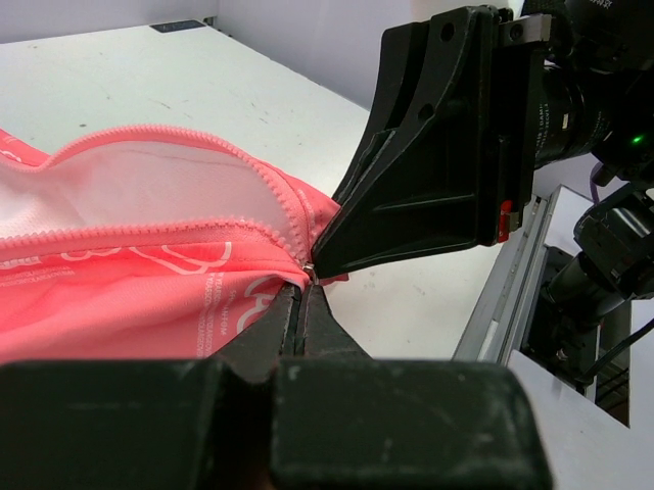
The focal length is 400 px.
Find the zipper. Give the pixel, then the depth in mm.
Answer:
(277,190), 165 mm

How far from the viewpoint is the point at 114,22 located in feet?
2.175

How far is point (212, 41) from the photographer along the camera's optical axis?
730mm

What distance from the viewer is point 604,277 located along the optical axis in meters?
0.389

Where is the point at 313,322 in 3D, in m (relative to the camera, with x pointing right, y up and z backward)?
(-0.002, -0.019, -0.104)

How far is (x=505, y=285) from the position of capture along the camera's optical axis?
18.28 inches

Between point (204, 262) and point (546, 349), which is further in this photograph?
point (546, 349)

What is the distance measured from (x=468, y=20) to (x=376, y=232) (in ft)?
0.298

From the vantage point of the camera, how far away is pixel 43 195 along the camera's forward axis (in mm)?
245

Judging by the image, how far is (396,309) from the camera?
1.295ft

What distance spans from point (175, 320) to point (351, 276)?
0.272 meters

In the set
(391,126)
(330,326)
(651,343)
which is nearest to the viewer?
(330,326)

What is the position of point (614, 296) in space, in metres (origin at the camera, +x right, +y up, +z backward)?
(0.296, -0.048, -0.398)

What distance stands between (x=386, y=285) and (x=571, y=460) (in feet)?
0.701

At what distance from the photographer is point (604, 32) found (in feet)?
0.626

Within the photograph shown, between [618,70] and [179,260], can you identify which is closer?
[179,260]

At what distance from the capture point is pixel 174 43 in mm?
682

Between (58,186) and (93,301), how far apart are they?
117 millimetres
